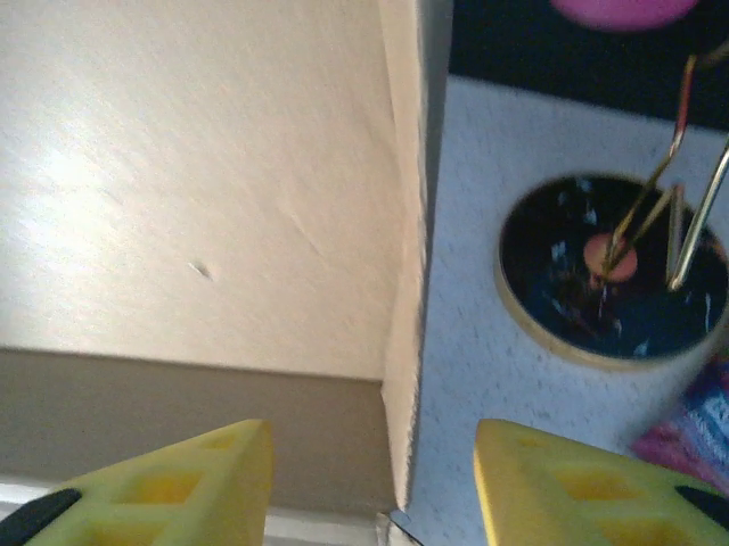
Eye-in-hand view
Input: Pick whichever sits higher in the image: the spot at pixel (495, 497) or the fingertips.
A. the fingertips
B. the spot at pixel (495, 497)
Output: A
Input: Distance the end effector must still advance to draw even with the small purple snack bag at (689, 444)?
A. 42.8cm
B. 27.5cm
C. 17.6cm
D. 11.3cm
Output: D
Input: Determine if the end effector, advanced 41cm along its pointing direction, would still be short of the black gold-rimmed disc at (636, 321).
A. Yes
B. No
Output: B
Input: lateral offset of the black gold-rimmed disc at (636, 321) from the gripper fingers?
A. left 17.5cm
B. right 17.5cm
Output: B
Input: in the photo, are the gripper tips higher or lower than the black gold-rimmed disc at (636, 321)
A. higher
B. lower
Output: B
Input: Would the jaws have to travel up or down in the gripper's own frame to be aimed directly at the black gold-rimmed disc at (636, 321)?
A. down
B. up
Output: A
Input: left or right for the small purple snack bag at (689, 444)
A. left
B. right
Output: B
